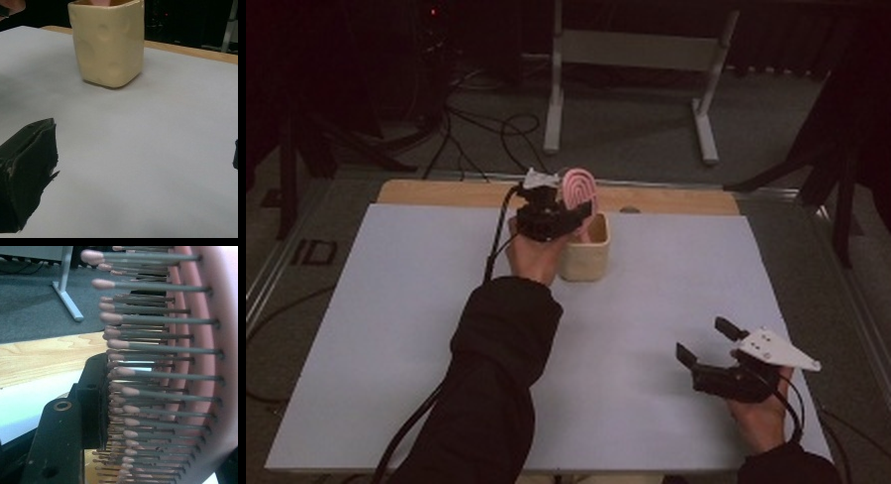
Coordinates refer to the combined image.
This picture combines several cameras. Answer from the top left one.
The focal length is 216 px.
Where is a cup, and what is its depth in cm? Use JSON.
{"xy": [108, 42], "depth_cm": 26.8}
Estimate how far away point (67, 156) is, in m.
0.216
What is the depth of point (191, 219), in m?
0.159
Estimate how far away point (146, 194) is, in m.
0.177
